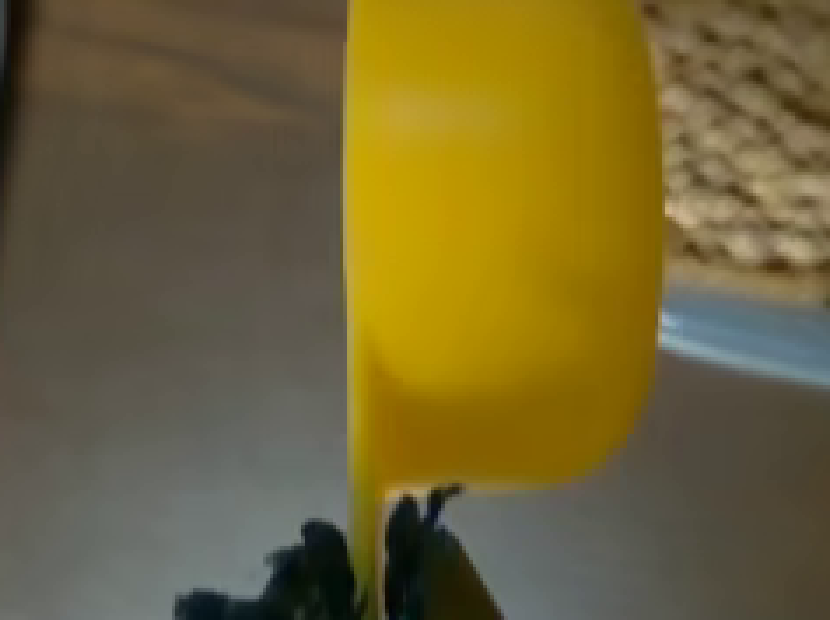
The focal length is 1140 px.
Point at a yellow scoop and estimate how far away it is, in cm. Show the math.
Pixel: (506, 208)
Opposite edges: (344, 253), (660, 253)
Size in the image = 660 − 344 = 316 px
True size ≈ 2.8 cm
Depth = focal length × true size ÷ size in the image = 1140 × 2.8 ÷ 316 = 10.1 cm
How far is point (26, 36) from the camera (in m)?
0.320
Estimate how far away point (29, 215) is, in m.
0.317
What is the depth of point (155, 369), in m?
0.304
